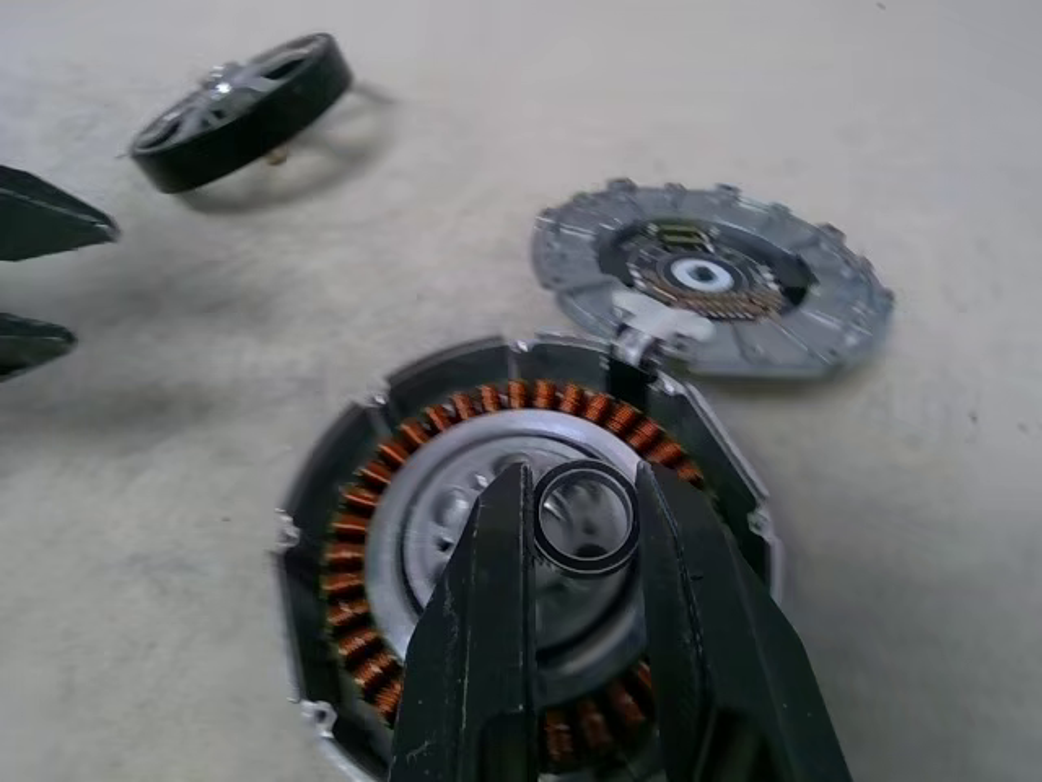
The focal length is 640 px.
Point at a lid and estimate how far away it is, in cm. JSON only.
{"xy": [814, 311], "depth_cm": 14.9}
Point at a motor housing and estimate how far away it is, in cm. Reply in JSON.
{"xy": [328, 654], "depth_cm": 11.2}
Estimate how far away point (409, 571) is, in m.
0.114
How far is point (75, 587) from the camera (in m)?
0.134
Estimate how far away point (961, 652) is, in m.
0.109
